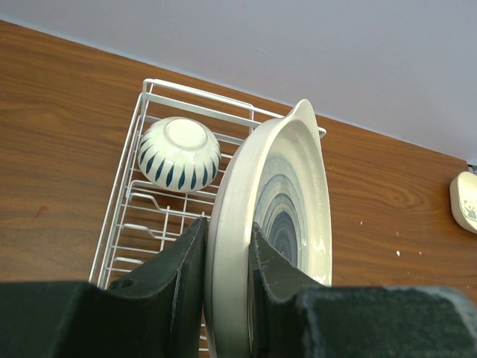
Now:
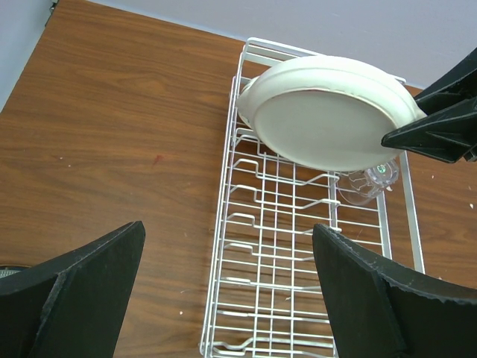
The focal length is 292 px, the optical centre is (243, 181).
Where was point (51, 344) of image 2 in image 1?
on the gripper
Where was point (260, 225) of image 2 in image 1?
hidden
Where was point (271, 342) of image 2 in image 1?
out of view
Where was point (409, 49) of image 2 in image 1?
[341, 88]
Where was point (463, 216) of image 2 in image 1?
[390, 265]
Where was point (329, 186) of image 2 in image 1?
hidden
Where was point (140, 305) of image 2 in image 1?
out of view
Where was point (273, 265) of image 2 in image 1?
hidden
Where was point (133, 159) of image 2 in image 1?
[7, 212]
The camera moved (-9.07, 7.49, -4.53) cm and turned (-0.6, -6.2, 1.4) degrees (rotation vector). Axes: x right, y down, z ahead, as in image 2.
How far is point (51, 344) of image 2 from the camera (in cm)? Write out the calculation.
In image 1: it moves with the camera, so can't triangulate
Depth by eye ≈ 7.6 cm
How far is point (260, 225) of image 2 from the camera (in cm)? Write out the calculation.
In image 1: hidden, so can't triangulate
Depth by eye ≈ 44.3 cm
